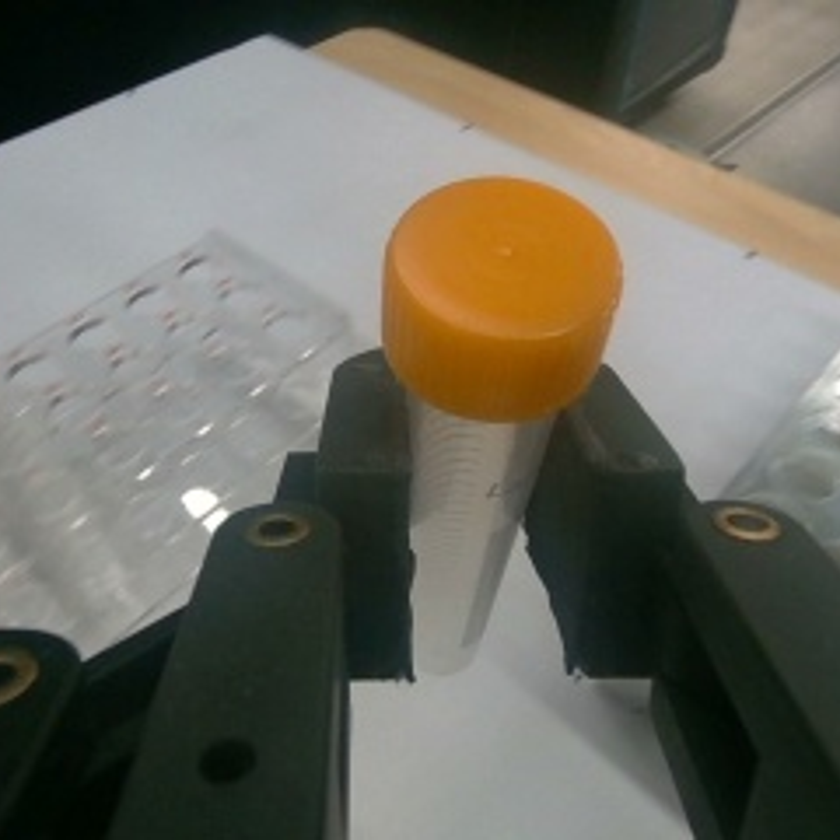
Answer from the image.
Before I do anything, I need to know how wide the glossy orange plastic cap at [502, 281] is. (Unit: millimetres)
Answer: 18 millimetres
At what distance from the camera does the glossy orange plastic cap at [502, 281] appear?
A. 59 millimetres B. 95 millimetres
Answer: A
